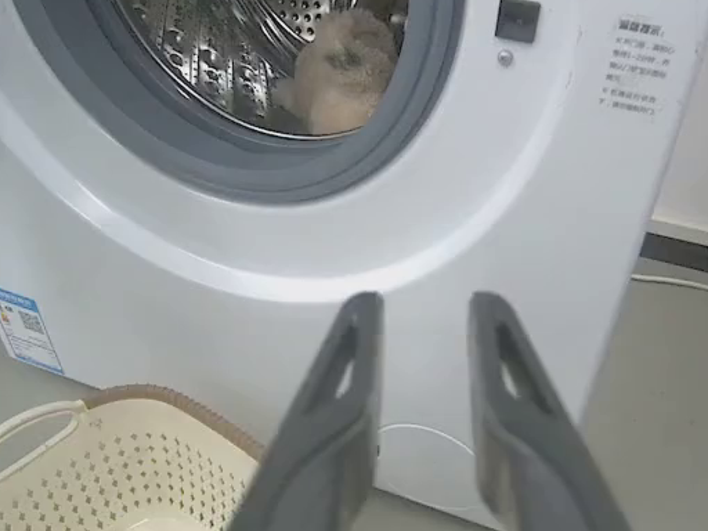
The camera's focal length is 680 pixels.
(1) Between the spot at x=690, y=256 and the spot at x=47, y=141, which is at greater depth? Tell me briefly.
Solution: Farther: the spot at x=690, y=256
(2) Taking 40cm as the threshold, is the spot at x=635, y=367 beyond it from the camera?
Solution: Yes.
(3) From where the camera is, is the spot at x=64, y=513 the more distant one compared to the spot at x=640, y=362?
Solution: No.
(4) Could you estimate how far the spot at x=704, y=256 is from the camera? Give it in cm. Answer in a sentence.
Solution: I'd estimate 95.2cm.
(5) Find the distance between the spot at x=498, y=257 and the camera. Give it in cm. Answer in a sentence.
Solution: Its depth is about 44.2cm.
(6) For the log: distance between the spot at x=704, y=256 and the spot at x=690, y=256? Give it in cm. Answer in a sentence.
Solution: They're about 1.9cm apart.
